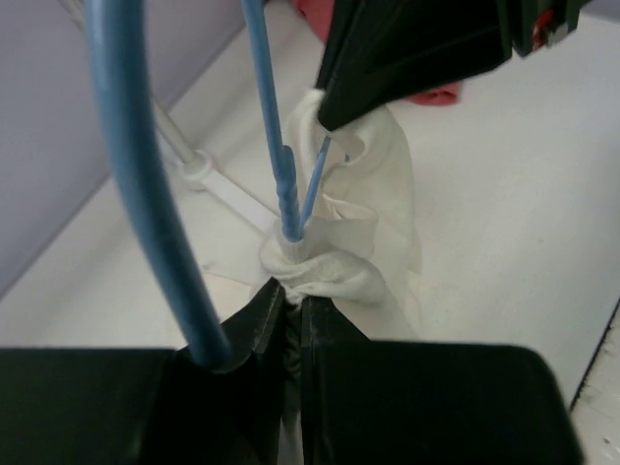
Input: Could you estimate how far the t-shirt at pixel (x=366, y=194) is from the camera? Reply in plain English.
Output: 20.9cm.
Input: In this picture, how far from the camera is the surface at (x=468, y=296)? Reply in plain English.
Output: Roughly 44.6cm from the viewpoint.
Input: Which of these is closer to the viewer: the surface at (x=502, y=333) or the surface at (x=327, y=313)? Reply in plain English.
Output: That's the surface at (x=327, y=313).
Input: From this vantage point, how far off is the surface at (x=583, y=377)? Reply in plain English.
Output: Its depth is about 39.0cm.
